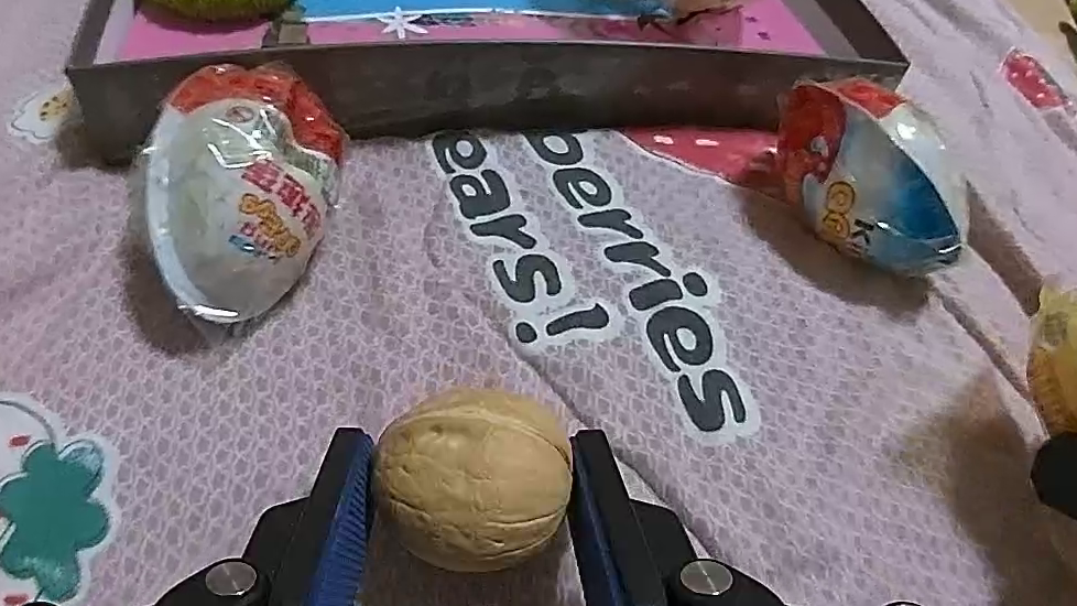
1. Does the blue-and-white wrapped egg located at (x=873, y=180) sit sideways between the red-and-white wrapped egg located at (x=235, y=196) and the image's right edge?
Yes
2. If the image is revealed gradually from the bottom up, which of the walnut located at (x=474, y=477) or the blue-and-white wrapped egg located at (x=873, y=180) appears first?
The walnut
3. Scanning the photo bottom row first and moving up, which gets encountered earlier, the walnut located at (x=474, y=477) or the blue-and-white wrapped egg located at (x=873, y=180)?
The walnut
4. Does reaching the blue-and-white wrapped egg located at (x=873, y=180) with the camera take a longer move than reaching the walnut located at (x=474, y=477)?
Yes
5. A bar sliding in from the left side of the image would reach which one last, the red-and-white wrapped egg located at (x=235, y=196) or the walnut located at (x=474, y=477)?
The walnut
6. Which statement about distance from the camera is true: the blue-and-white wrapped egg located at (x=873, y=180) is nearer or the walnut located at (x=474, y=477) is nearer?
The walnut is nearer
